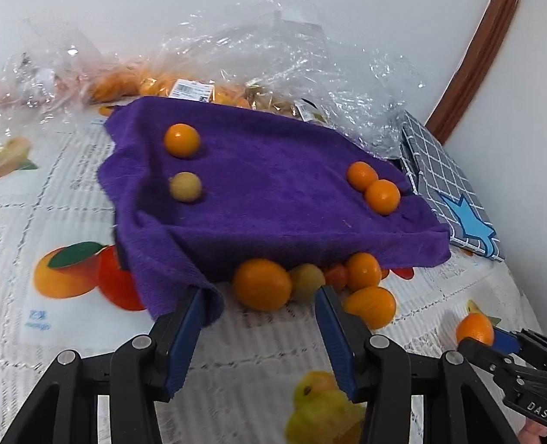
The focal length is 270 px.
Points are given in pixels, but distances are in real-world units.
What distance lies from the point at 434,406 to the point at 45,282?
19.5 centimetres

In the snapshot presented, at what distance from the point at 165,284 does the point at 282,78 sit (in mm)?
378

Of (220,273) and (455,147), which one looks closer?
(220,273)

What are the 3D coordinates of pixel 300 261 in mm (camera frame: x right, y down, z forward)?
(18, 26, 175)

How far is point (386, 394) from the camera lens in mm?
54

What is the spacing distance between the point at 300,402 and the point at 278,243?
0.097m

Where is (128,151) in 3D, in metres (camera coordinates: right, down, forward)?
(-0.104, -0.051, 0.167)

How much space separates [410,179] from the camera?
388 millimetres

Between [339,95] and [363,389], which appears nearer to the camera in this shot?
[363,389]

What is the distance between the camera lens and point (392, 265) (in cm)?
23.8

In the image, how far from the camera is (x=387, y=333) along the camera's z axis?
0.183m

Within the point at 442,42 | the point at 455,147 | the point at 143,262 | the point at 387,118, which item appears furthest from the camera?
the point at 455,147

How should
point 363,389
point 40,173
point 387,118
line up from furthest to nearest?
point 387,118 > point 40,173 > point 363,389

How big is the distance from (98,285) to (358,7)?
1.910 ft

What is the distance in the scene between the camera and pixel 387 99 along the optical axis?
360mm

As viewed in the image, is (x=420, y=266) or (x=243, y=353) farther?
(x=420, y=266)

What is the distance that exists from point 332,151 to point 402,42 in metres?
0.376

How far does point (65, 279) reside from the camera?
121mm

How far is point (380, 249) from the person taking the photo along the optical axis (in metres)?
0.211

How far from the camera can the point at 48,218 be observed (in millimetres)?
142

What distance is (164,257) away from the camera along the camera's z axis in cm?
11.2

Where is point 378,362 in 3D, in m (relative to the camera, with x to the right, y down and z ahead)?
(0.033, 0.043, 0.069)

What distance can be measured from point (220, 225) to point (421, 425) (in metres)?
0.217
